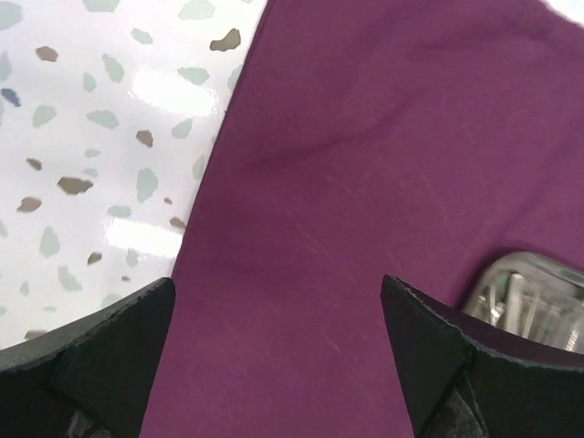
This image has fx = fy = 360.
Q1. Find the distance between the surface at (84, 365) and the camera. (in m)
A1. Around 0.083 meters.

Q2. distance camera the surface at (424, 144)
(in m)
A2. 0.241 meters, roughly.

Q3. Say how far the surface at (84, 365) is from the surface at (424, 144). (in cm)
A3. It's about 22.6 centimeters.

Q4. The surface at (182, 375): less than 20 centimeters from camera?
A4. No.

